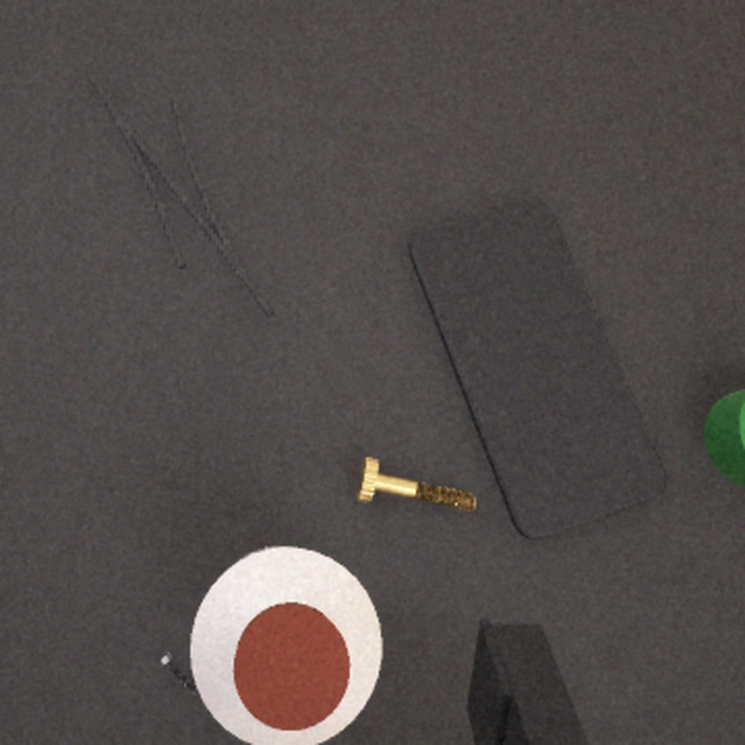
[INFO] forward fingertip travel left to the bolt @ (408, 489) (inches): 6.9
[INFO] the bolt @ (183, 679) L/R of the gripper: left
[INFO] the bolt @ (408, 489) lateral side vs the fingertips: right
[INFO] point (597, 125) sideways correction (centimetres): right: 16.4
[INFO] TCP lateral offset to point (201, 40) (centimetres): left: 3.8
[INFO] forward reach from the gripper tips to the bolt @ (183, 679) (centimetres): 13.0
